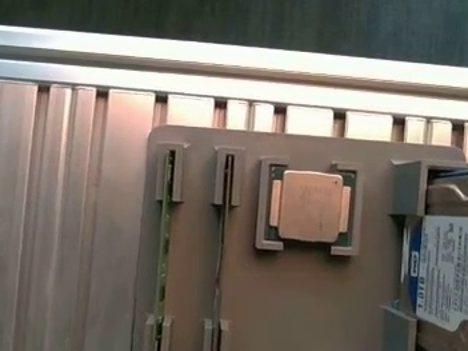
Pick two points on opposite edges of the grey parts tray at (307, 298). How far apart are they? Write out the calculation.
Actual size ≈ 16.7 cm
Edges: (138, 273), (394, 295)
Apparent size = √((394 - 138)² + (295 - 273)²) = 257 px
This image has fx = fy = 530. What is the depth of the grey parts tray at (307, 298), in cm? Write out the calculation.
Distance = focal length · actual size / apparent size = 530 · 16.7 / 257 = 34.4 cm
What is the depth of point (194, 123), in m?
0.350
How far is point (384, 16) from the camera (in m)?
1.210
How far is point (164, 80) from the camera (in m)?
0.353
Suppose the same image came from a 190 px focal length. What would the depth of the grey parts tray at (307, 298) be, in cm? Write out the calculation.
Distance = focal length · actual size / apparent size = 190 · 16.7 / 257 = 12.3 cm
